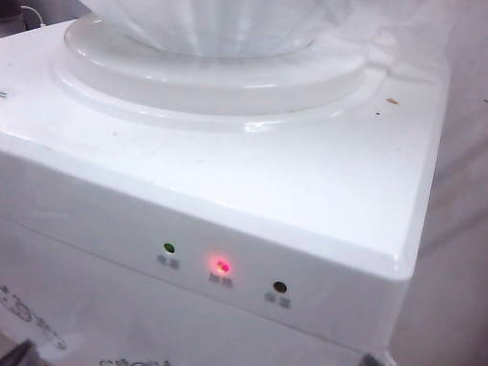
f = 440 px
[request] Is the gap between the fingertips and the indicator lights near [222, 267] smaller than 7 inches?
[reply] yes
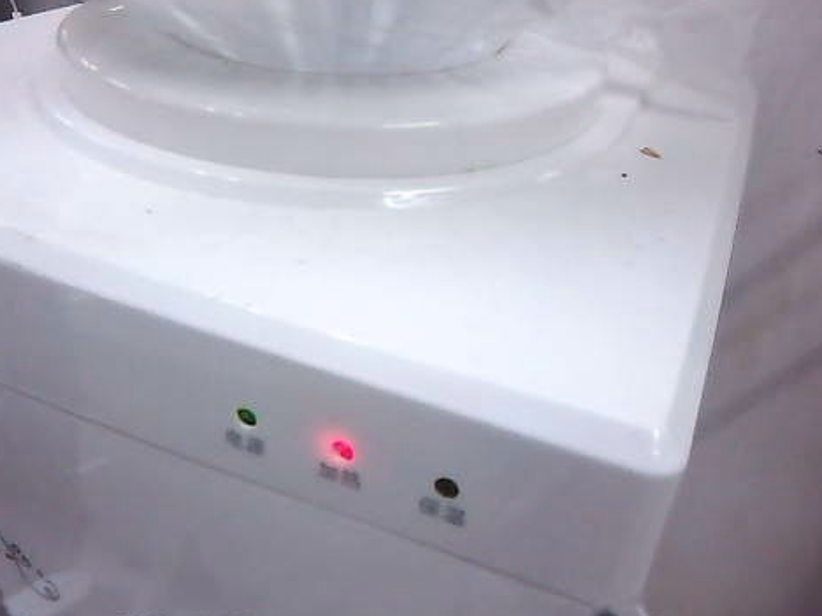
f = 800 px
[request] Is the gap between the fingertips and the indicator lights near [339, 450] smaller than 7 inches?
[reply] yes
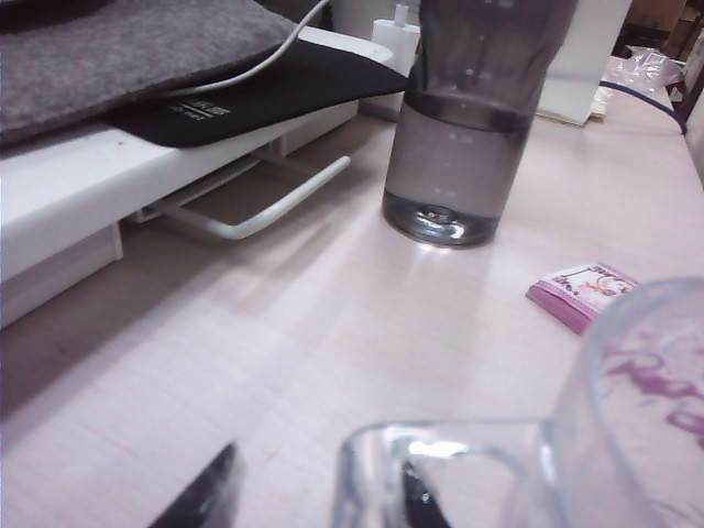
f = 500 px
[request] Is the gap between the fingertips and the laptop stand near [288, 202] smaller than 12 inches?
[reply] yes
